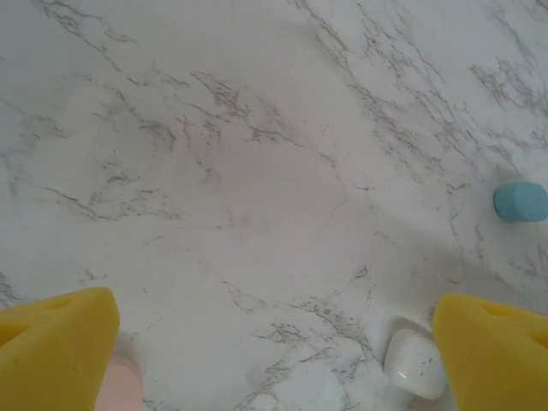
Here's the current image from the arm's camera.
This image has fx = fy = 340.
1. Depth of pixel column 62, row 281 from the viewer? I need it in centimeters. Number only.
19.5
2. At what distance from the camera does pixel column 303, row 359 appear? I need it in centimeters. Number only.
24.7
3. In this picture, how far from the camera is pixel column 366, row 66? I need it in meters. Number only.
0.313
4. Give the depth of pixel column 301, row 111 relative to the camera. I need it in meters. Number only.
0.277
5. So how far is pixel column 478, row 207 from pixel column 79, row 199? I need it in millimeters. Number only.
362
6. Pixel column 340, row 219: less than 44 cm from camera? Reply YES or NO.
YES
